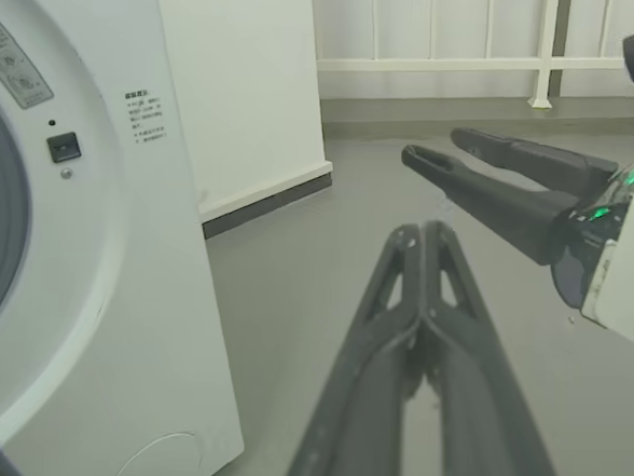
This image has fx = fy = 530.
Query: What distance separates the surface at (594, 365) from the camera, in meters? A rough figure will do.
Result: I'd say 0.8 m.
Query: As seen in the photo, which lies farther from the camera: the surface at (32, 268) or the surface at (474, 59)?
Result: I think the surface at (474, 59).
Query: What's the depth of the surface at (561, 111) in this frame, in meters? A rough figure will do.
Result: The depth is 1.8 m.
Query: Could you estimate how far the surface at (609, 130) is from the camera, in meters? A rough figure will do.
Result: The depth is 1.7 m.
